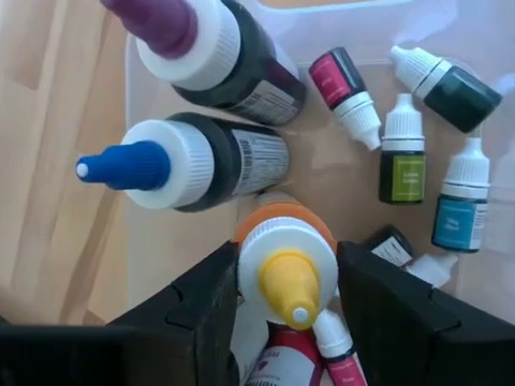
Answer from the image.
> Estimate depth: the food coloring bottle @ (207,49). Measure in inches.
3.8in or so.
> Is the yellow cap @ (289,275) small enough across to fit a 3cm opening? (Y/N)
Y
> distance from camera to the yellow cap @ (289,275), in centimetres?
It's about 8.1cm away.
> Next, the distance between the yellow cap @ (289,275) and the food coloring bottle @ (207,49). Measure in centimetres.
6.4cm
